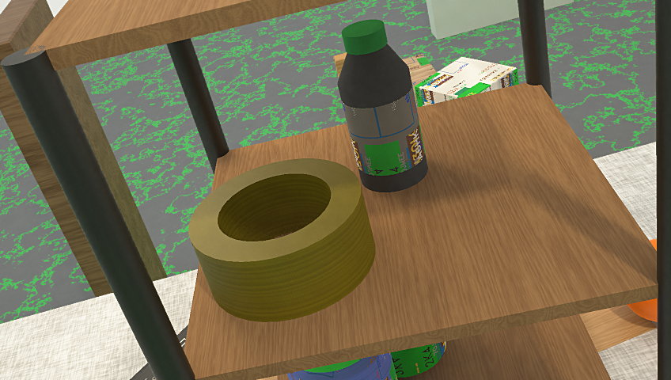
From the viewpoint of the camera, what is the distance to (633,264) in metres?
0.441

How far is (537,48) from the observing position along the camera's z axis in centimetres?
63.6

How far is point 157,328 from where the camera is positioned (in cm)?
41.2

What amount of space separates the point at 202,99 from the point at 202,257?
21.5 cm

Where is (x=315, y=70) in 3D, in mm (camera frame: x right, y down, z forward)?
(-98, -582, 3698)

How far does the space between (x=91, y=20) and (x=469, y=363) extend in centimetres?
46.7

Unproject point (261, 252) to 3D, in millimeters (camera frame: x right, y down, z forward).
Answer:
(-44, 37, 452)

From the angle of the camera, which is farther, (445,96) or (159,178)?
(159,178)

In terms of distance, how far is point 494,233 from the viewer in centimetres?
49.5

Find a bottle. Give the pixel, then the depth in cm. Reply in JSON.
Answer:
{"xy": [380, 110], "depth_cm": 52.9}

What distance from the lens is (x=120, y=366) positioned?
2.653 ft

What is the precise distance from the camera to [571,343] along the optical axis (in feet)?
2.225

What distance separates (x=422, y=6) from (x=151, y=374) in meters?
3.625

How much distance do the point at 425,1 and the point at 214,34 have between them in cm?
125.8

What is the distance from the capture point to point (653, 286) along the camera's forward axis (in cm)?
42.4

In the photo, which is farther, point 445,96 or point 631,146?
point 631,146

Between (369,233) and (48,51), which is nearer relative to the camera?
(48,51)

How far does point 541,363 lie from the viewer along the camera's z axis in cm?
66.7
